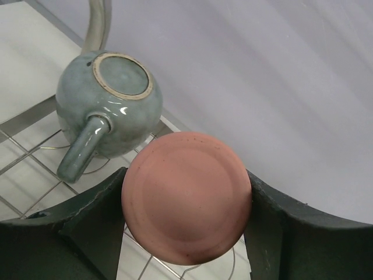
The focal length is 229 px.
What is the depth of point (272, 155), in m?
0.39
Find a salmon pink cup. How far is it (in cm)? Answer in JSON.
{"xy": [186, 198], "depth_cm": 10.3}
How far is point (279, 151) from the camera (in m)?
0.38
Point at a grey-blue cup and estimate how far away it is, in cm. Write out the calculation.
Location: (111, 108)
Edge pixels: (55, 92), (160, 90)
Apparent span = sqrt((160 - 55)**2 + (92 - 90)**2) = 105 px
Physical span ~ 8.7 cm
Depth = focal length * physical span / apparent span = 229 * 8.7 / 105 = 19.0 cm
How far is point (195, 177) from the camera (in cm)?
10.6
